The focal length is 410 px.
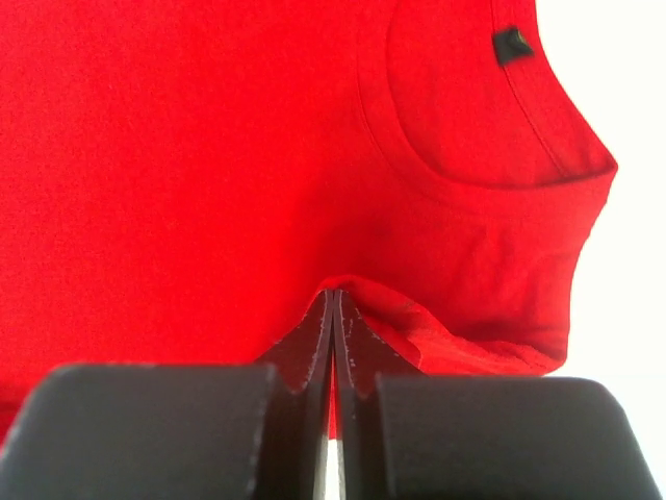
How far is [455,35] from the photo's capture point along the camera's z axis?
215mm

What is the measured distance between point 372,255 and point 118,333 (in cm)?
20.4

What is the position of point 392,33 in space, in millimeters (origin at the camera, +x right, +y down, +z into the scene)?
(32, -121, 221)

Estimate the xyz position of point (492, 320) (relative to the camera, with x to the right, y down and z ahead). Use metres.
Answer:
(0.094, 0.039, 0.241)

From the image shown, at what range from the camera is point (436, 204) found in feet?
0.768

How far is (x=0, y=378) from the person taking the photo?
331 mm

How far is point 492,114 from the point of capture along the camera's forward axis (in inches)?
8.62

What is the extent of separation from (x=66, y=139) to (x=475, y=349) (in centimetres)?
30.1

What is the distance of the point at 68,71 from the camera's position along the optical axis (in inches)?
10.46

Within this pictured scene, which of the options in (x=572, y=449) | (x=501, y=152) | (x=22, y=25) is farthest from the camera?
(x=22, y=25)

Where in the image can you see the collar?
(468, 125)

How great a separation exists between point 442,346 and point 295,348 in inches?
6.01

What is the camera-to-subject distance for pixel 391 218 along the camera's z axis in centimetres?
24.2

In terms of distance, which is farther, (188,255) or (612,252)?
(188,255)

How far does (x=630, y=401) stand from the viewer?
0.777 ft

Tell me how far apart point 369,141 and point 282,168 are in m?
0.056

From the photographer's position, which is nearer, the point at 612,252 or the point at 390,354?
the point at 390,354

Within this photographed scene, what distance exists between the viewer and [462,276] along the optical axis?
0.239 m
